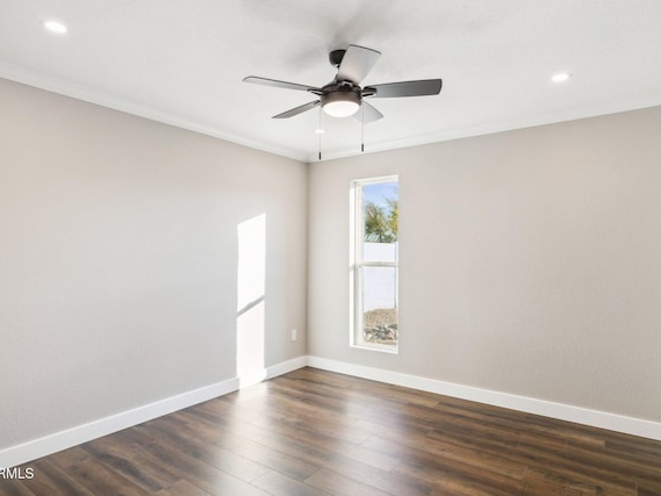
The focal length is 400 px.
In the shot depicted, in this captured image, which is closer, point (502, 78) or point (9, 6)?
point (9, 6)

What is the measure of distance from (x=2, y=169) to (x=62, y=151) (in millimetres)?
400

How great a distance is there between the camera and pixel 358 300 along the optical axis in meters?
4.98

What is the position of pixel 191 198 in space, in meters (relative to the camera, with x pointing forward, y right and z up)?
(3.82, -1.33, 0.48)

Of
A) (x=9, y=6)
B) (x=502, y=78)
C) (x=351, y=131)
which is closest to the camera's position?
(x=9, y=6)

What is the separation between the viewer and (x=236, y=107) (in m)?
3.42

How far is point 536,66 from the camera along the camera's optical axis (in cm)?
270

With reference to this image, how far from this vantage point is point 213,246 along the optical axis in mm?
4026

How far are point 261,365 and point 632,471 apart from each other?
3.35m

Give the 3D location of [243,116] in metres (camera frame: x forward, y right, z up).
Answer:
(3.66, -0.80, 1.20)

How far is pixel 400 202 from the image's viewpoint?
14.7ft

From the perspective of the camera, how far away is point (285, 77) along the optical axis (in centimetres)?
287

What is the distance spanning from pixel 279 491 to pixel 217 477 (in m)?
0.44

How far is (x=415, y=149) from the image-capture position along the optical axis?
4.38 m

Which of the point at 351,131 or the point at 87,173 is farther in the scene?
the point at 351,131

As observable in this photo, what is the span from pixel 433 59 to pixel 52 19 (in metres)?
2.20

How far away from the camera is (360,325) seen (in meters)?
4.96

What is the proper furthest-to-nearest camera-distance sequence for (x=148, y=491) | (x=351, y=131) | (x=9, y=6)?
1. (x=351, y=131)
2. (x=148, y=491)
3. (x=9, y=6)

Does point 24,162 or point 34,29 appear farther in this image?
point 24,162

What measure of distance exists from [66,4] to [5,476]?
2.87 m

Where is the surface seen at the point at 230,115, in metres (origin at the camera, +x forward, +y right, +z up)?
(3.63, -0.91, 1.20)

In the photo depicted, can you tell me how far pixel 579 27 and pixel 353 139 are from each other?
2.48m

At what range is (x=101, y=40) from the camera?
7.68 feet
